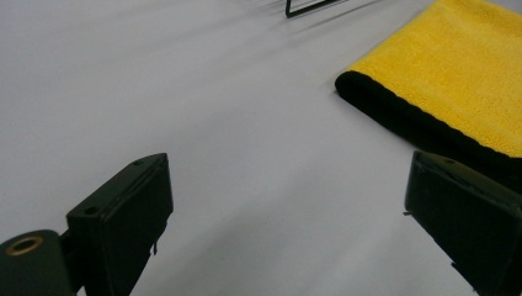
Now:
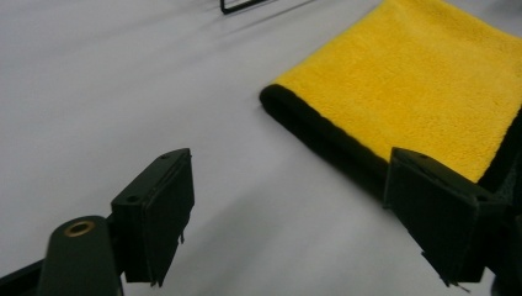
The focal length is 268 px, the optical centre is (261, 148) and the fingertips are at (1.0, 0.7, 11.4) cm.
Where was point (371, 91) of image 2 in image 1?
[434, 78]
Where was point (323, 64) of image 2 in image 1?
[389, 55]
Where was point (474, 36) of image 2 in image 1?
out of view
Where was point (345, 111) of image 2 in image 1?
[417, 92]
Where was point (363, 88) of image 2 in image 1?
[427, 75]
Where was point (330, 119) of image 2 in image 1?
[405, 98]
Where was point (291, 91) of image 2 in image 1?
[367, 76]
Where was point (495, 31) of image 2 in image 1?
out of view
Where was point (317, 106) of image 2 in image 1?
[392, 88]
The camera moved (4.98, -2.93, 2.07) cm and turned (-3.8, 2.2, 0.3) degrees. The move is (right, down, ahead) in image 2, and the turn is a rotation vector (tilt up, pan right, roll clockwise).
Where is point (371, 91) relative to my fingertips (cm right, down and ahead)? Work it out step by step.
In image 1: (434, 78)
Lens distortion: small
Corrected for the turn = (434, 78) rotated by (3.8, -2.2, -0.3) degrees = (423, 60)
Disparity in x = 423 - 371 = 52 px
Pixels from centre = 423 - 261 = 162 px
Depth = (focal length * move right - pixels from centre * move ahead) / disparity = (268 * 4.98 - 162 * 2.07) / 52 = (1334.64 - 335.34) / 52 = 999.3 / 52 = 19.2 cm
Right of the camera = (x - centre x) * depth / focal length = (371 - 261) * 19.2 / 268 = 7.9 cm
Down from the camera = (y - centre y) * depth / focal length = (91 - 148) * 19.2 / 268 = -4.1 cm
Offset = (right, down, depth) - fingertips = (7.9, -4.1, 19.2) - (1.0, 0.7, 11.4) = (6.9, -4.8, 7.8) cm
Between the fingers? no
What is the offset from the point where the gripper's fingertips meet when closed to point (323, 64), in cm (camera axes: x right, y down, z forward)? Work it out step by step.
In image 1: (389, 55)
Lens distortion: small
Corrected for the turn = (389, 55) rotated by (3.8, -2.2, -0.3) degrees = (379, 36)
Disparity in x = 379 - 323 = 56 px
Pixels from centre = 379 - 261 = 118 px
Depth = (focal length * move right - pixels from centre * move ahead) / disparity = (268 * 4.98 - 118 * 2.07) / 56 = (1334.64 - 244.26) / 56 = 1090.38 / 56 = 19.5 cm
Right of the camera = (x - centre x) * depth / focal length = (323 - 261) * 19.5 / 268 = 4.5 cm
Down from the camera = (y - centre y) * depth / focal length = (64 - 148) * 19.5 / 268 = -6.1 cm
Offset = (right, down, depth) - fingertips = (4.5, -6.1, 19.5) - (1.0, 0.7, 11.4) = (3.5, -6.8, 8.1) cm
Between the fingers? no
